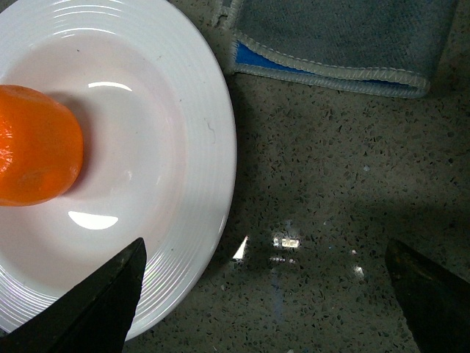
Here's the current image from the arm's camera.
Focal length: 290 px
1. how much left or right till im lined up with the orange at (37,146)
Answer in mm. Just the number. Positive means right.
-118
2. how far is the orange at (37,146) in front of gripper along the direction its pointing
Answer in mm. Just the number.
72
